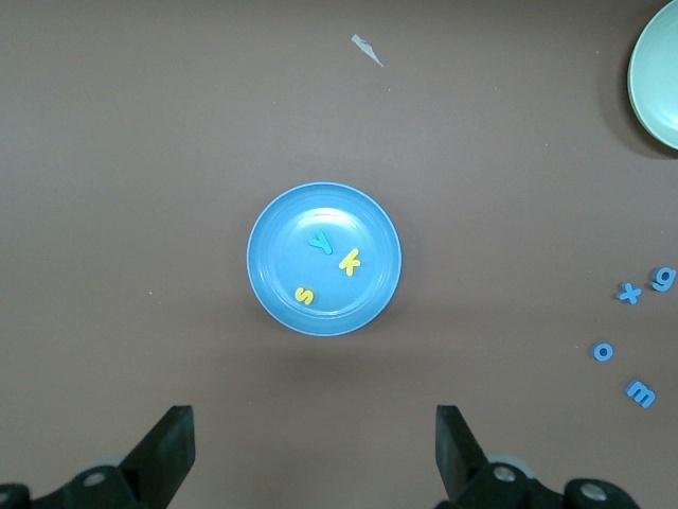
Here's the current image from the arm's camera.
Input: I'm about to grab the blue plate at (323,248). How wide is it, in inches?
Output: That'd be about 7.7 inches.
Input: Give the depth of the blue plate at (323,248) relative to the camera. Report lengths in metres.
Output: Its depth is about 0.539 metres.
